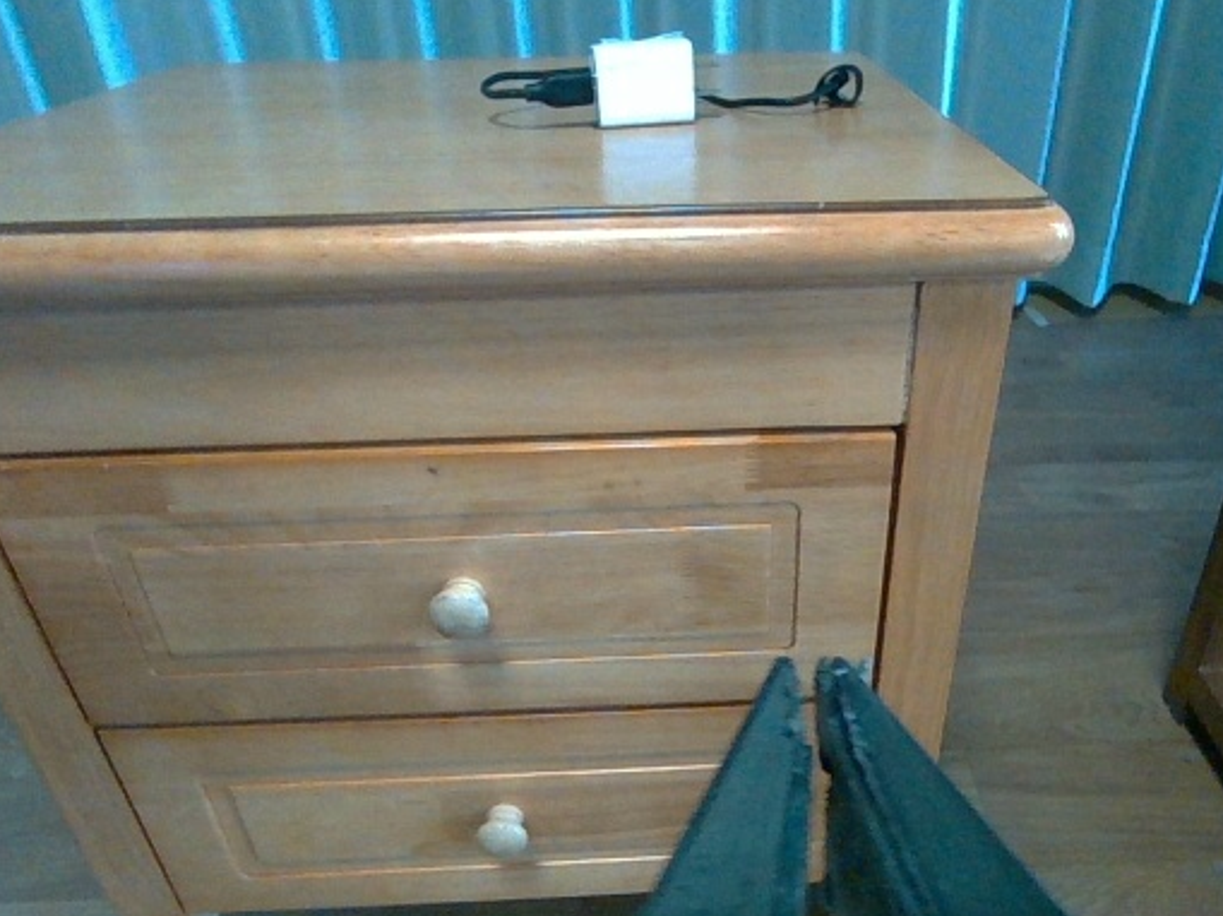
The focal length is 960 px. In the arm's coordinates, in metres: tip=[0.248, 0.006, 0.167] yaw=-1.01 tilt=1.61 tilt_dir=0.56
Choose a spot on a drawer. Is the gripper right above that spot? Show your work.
Drawer: pixel (205, 587)
Where the gripper would land: (785, 680)
Gap right in the image ≈ -0.231 m
Gap up in the image ≈ 0.258 m
Image right, in the arm's axes = (cos(yaw), sin(yaw)) = (cos(-1.01), sin(-1.01)) = (0.532, -0.847)
Image up, in the arm's axes = (-sin(yaw), cos(yaw)) = (0.847, 0.532)
Move = gap right * image right + gap up * image up = -0.231 * (0.532, -0.847) + 0.258 * (0.847, 0.532) = (0.096, 0.333) m
New position = tip + move = (0.248, 0.006) + (0.096, 0.333) = (0.344, 0.339) m
Length of the move = sqrt(0.096^2 + 0.333^2) = 0.347 m
Lined up (within 0.02 m)? 0.347 >= 0.02, so no
